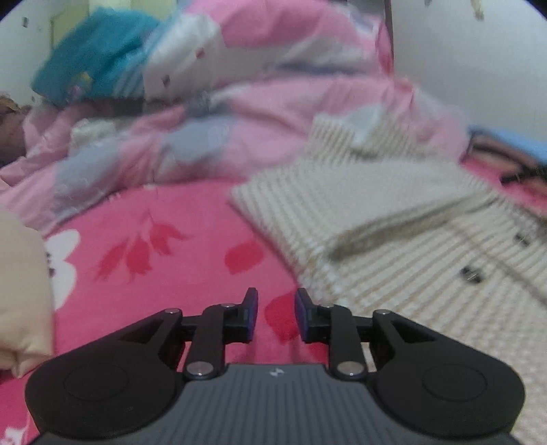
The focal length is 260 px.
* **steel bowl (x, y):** No steel bowl visible.
* **crumpled pink quilt position in the image:** (256, 103)
* **pink flowered bed sheet pixel:** (171, 240)
